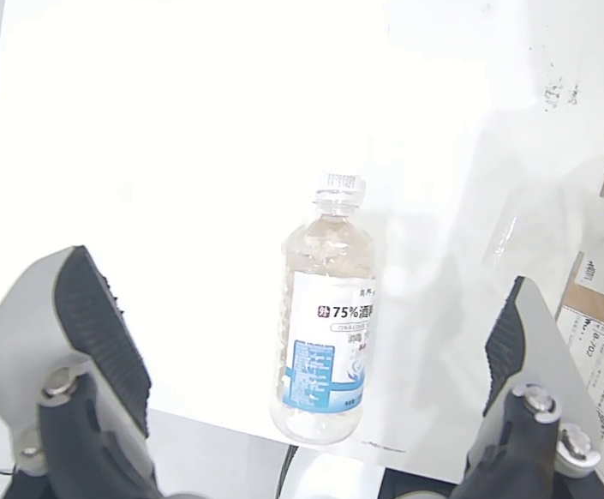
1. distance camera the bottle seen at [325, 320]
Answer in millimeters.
254 millimeters.
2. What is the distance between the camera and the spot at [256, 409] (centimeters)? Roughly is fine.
34 centimeters.
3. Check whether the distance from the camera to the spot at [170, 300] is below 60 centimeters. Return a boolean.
True
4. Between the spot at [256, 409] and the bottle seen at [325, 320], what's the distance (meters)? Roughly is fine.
0.13 meters.
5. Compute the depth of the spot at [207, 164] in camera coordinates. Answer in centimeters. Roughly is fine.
31 centimeters.
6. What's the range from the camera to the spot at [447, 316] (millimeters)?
313 millimeters.
